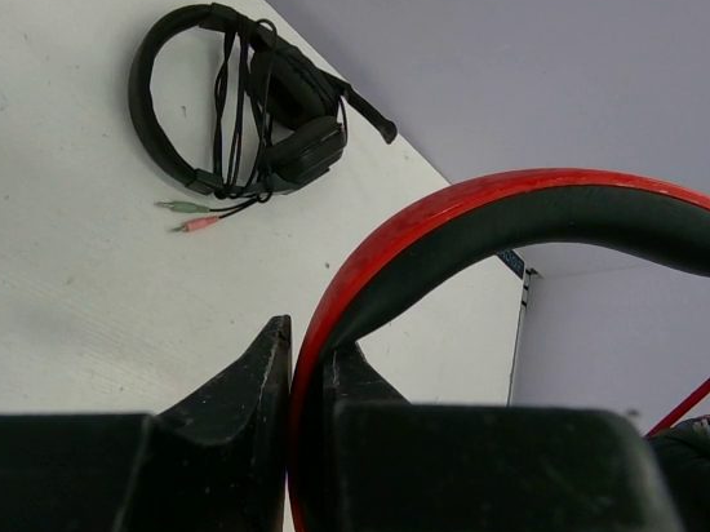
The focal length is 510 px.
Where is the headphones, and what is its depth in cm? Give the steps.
Location: (294, 94)
Endpoints: (144, 39), (318, 176)
Apparent size = √((318 - 144)² + (176 - 39)²) = 221 px
Physical size ≈ 17.9 cm
Depth = focal length · physical size / apparent size = 510 · 17.9 / 221 = 41.3 cm
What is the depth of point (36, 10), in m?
0.372
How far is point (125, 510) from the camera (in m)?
0.036
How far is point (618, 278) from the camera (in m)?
0.786
